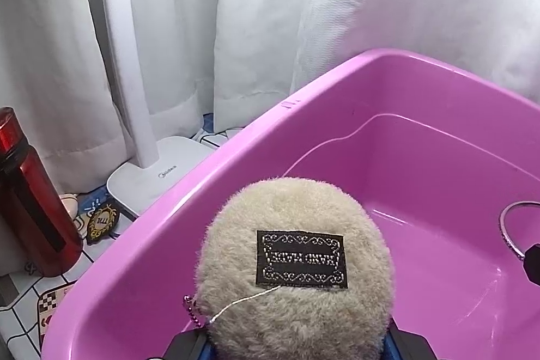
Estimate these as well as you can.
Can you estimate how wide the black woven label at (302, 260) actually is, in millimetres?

16 millimetres

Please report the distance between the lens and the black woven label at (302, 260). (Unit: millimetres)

93 millimetres

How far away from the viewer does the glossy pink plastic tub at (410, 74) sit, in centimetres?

28 centimetres

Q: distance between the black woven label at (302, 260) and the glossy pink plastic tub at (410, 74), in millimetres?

259 millimetres

